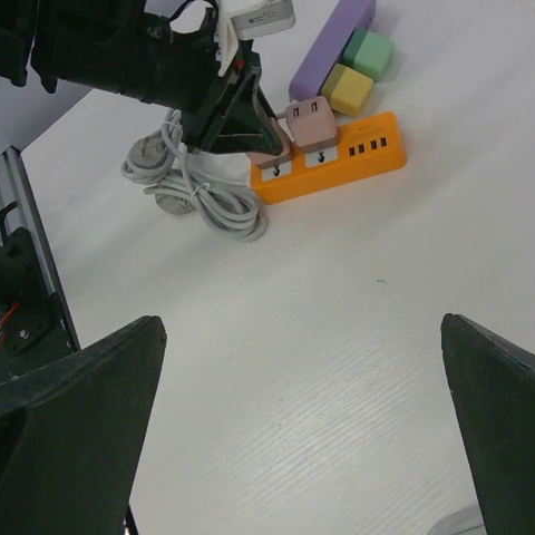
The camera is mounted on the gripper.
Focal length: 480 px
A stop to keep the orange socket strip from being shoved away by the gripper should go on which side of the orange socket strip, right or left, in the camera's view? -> right
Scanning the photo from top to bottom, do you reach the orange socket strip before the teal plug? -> no
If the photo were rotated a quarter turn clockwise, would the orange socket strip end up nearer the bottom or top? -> bottom
